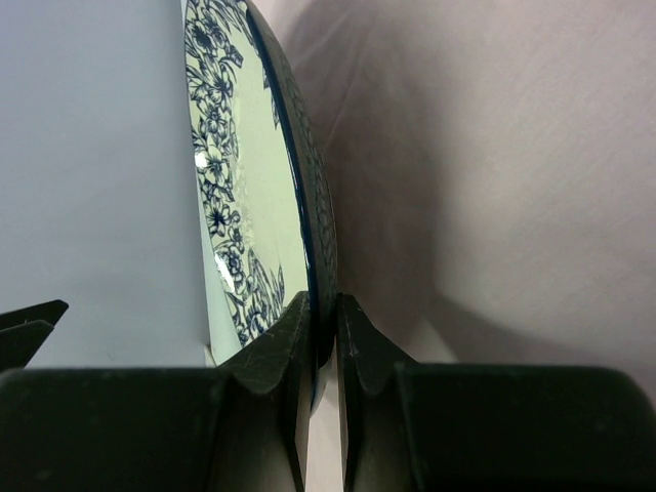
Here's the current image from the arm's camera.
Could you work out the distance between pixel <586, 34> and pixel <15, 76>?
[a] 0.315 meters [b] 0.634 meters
b
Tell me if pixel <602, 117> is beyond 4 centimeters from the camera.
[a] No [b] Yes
b
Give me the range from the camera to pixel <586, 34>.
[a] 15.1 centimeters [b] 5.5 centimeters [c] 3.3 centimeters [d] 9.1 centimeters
d
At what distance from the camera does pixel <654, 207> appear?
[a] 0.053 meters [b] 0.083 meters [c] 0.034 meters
b
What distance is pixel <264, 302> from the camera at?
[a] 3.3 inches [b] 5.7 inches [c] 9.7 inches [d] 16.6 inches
c
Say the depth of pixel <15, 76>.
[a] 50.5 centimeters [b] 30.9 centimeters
a
